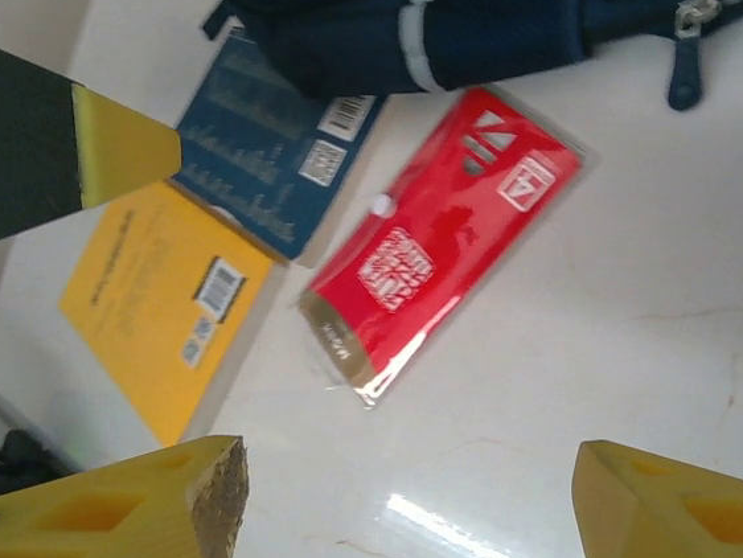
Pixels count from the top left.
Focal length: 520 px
Question: To make space for a caption beside the red packet near <487, 172>, away from the book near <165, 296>, should the image be padded on the left or right edge?
Answer: right

Question: For someone facing the camera, would it be right to tell them the book is on their right compared to the red packet near <487, 172>?
Answer: yes

Question: Using top-left origin pixel coordinates, which of the red packet near <487, 172> or the book has the minimum vertical coordinate?
Answer: the red packet

